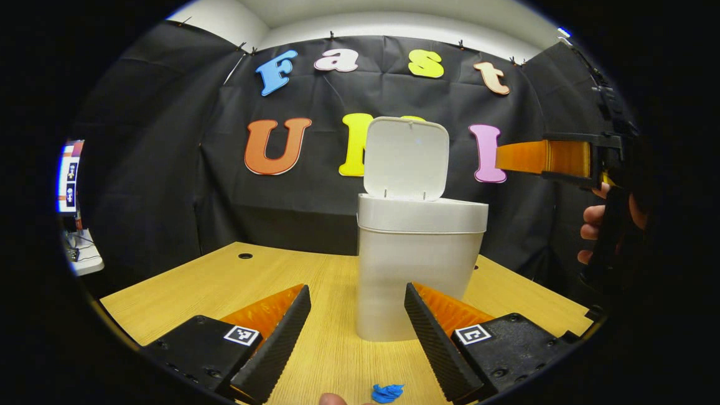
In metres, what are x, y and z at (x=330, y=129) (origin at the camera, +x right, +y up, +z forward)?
(-0.117, 0.334, 0.741)

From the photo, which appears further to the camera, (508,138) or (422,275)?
(508,138)

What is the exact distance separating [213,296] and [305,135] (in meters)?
0.703

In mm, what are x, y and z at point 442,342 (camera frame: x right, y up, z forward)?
(40, -76, 66)

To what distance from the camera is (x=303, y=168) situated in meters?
0.741

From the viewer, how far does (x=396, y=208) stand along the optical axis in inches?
9.15

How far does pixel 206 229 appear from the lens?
2.344ft

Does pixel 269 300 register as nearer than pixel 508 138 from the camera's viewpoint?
Yes

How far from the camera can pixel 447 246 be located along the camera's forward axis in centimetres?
24.0

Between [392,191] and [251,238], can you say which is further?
[251,238]

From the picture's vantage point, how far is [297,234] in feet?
2.446

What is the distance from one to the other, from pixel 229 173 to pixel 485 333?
93.3 cm

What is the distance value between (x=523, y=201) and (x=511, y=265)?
0.334 metres

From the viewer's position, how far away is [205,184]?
0.701m

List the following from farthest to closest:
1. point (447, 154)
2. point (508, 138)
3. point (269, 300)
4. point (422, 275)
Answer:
1. point (508, 138)
2. point (447, 154)
3. point (422, 275)
4. point (269, 300)

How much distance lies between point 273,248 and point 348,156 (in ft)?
1.644

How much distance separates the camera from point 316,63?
714mm

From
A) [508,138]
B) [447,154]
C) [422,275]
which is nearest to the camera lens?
[422,275]

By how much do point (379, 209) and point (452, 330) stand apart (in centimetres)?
17.6

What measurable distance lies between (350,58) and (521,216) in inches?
45.04

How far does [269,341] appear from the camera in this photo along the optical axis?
0.215 feet

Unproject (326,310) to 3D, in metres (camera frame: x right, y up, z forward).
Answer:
(-0.073, -0.262, 0.365)

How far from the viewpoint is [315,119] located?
0.737 m
